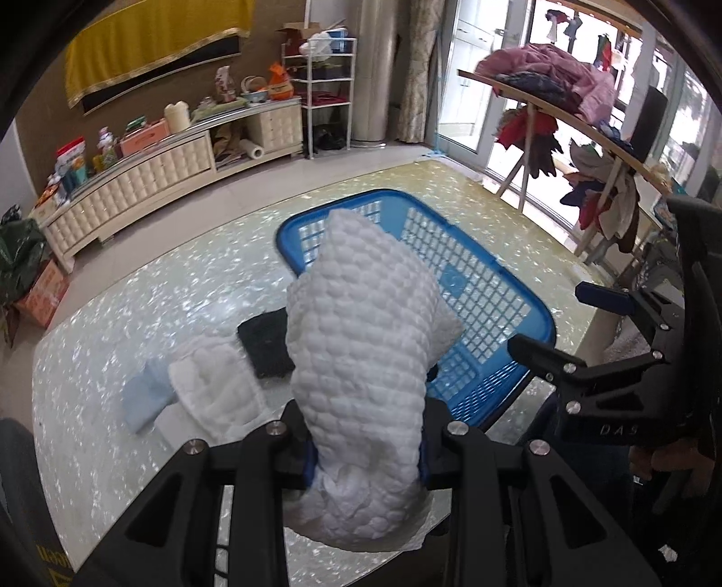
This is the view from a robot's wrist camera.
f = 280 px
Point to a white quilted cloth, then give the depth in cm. column 361, row 343, 8 centimeters
